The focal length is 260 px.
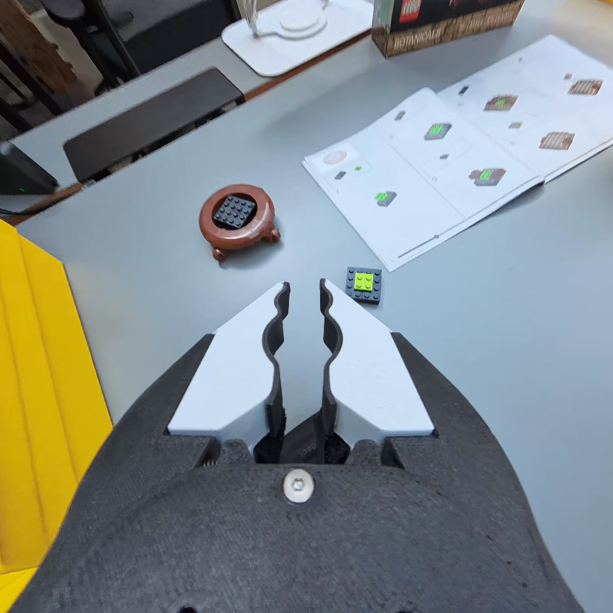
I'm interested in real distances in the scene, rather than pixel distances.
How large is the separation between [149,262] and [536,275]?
0.384m

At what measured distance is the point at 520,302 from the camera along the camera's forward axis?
0.226 m

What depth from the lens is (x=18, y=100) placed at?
5.888ft

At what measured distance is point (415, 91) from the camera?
0.336 meters

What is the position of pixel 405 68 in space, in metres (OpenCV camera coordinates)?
(0.137, -0.328, 0.355)

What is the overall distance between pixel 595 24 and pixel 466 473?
624 millimetres

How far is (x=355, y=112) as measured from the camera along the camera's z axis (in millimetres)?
334

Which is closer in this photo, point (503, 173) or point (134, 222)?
point (503, 173)

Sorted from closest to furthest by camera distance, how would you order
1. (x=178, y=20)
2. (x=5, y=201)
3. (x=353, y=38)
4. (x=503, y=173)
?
(x=503, y=173)
(x=5, y=201)
(x=353, y=38)
(x=178, y=20)

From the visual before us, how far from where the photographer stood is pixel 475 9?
0.340 m

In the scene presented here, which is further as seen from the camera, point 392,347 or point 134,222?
point 134,222

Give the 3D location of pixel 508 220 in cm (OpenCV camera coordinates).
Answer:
(20.2, -8.6, 25.7)

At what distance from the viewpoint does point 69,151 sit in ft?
1.183

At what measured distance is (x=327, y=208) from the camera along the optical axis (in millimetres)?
283

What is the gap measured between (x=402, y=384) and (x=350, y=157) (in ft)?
1.008

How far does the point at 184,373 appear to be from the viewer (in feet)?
0.261

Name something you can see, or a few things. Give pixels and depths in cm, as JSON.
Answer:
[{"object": "booklet", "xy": [464, 159], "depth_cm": 27.9}]

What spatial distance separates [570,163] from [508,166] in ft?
0.225
